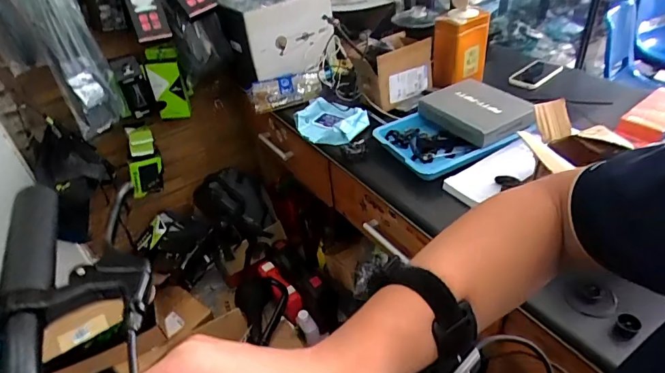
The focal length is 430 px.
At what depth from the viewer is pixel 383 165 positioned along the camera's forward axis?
97.8 centimetres

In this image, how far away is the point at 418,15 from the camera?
3.731 feet

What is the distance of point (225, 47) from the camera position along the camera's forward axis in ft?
4.266

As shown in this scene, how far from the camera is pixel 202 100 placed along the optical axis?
146.3cm

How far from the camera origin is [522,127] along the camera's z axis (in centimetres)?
102.2

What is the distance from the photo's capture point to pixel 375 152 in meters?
1.007

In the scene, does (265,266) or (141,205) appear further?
(265,266)

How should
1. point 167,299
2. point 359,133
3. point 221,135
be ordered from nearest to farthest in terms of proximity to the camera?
point 359,133 → point 167,299 → point 221,135

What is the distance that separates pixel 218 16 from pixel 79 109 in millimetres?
460

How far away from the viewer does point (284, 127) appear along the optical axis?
4.172 ft

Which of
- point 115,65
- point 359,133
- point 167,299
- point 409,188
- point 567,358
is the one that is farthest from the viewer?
point 167,299

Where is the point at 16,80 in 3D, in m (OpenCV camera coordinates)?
(-0.854, -0.287, 1.172)

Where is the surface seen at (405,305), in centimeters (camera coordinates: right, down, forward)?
(4.5, 7.3, 26.5)

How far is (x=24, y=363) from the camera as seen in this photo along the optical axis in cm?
24.6

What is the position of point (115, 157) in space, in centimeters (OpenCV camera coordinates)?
(-67.6, -9.0, 135.0)

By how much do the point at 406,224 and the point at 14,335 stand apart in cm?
76.9

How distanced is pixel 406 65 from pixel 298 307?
2.989 feet

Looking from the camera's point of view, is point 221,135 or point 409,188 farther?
point 221,135

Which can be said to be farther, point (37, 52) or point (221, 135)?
point (221, 135)

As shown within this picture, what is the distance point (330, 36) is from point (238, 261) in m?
0.907

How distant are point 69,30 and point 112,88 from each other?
180mm

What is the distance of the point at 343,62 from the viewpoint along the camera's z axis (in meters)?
1.272

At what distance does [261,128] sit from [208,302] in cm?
87.0
